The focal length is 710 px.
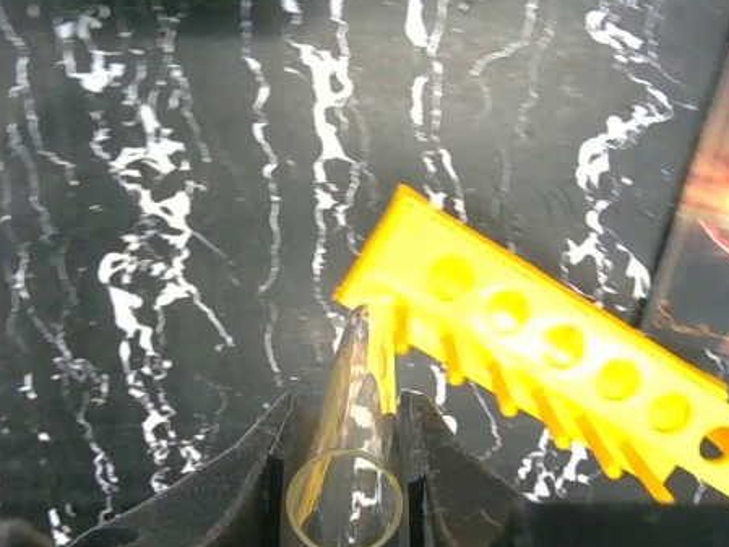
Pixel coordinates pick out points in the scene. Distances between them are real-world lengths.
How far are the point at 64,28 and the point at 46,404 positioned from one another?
22.7 cm

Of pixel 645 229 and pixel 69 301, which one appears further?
pixel 69 301

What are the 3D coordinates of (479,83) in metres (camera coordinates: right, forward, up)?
(0.065, 0.400, 0.105)

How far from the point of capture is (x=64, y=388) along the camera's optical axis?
44.7 centimetres

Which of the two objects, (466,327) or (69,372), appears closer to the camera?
(466,327)

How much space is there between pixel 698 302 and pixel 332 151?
0.232 metres

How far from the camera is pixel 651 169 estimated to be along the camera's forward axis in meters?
0.403

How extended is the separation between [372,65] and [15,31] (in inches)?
7.90

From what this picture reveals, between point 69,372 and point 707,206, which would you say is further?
point 69,372

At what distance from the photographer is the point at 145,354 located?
1.442 ft

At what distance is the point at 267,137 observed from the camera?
0.412 m

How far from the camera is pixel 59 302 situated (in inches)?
17.18

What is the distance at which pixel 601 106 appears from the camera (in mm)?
398

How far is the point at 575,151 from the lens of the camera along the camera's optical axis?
0.403 meters

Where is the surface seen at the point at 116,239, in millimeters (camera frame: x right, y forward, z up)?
(-148, 427, 20)

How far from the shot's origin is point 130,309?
0.435 m

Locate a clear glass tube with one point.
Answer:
(353, 458)

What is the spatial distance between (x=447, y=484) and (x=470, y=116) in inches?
13.27
